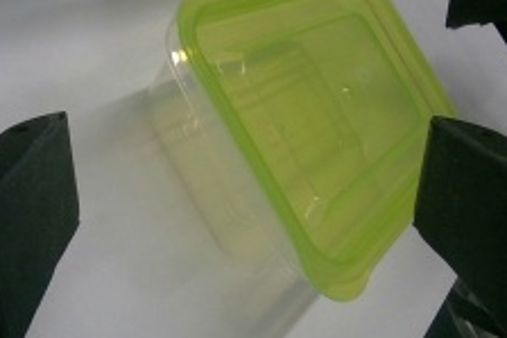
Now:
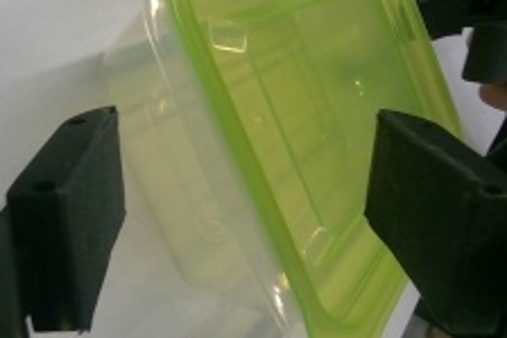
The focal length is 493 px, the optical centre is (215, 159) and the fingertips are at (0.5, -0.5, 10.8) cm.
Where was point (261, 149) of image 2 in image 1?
[275, 157]
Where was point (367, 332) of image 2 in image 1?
[361, 270]
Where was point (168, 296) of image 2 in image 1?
[209, 262]
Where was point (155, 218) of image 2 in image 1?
[195, 205]
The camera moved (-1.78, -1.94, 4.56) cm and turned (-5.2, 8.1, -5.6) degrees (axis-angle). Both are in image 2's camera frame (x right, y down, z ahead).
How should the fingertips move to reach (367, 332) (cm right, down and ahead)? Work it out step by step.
Match in image 1: (361, 270)
Lens distortion: small
Corrected for the turn = (361, 270) rotated by (5.2, -8.1, 5.6) degrees = (277, 231)
Disparity in y = 231 - 332 = -101 px
Pixels from centre = 231 - 159 = 72 px
Depth = (focal length * move down - pixels from centre * move ahead) / disparity = (493 * (-1.94) - 72 * 4.56) / (-101) = (-956.42 - 328.32) / (-101) = -1284.74 / (-101) = 12.7 cm
Right of the camera = (x - centre x) * depth / focal length = (367 - 215) * 12.7 / 493 = 3.9 cm
Down from the camera = (y - centre y) * depth / focal length = (332 - 159) * 12.7 / 493 = 4.5 cm
Offset = (right, down, depth) - fingertips = (3.9, 4.5, 12.7) - (0.5, -0.5, 10.8) = (3.4, 5.0, 1.9) cm
Between the fingers? no
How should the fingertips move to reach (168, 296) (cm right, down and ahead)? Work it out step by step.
Match in image 1: (209, 262)
Lens distortion: small
Corrected for the turn = (209, 262) rotated by (5.2, -8.1, 5.6) degrees = (131, 213)
Disparity in y = 213 - 296 = -83 px
Pixels from centre = 213 - 159 = 54 px
Depth = (focal length * move down - pixels from centre * move ahead) / disparity = (493 * (-1.94) - 54 * 4.56) / (-83) = (-956.42 - 246.24) / (-83) = -1202.66 / (-83) = 14.5 cm
Right of the camera = (x - centre x) * depth / focal length = (168 - 215) * 14.5 / 493 = -1.4 cm
Down from the camera = (y - centre y) * depth / focal length = (296 - 159) * 14.5 / 493 = 4.0 cm
Offset = (right, down, depth) - fingertips = (-1.4, 4.0, 14.5) - (0.5, -0.5, 10.8) = (-1.9, 4.5, 3.7) cm
Between the fingers? no
